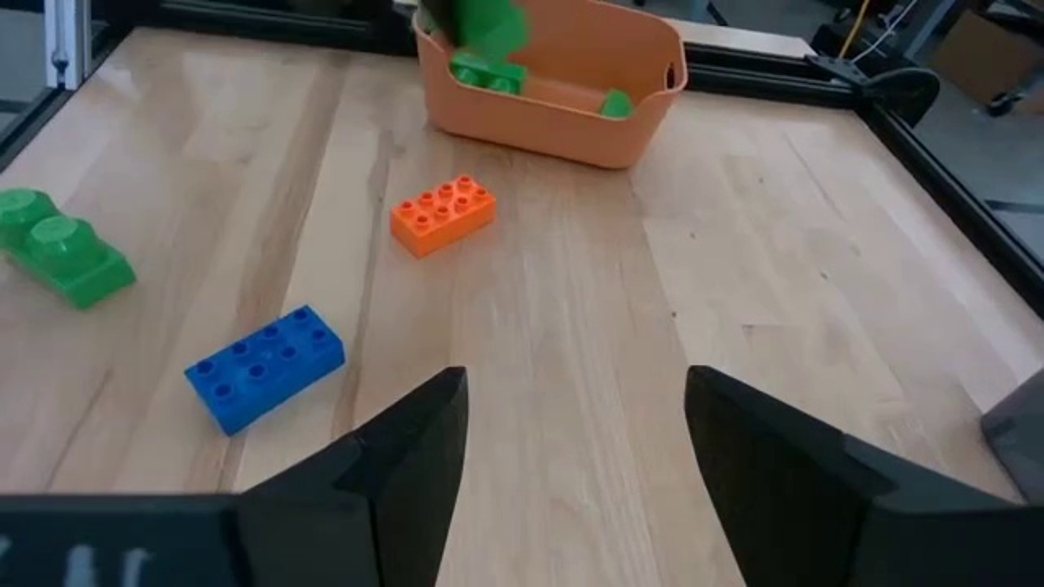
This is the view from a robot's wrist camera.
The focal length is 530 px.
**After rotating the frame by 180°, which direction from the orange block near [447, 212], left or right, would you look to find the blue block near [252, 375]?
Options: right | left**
right

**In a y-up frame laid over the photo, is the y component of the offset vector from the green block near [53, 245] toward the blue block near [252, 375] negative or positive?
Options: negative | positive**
negative

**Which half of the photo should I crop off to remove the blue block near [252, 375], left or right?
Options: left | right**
left

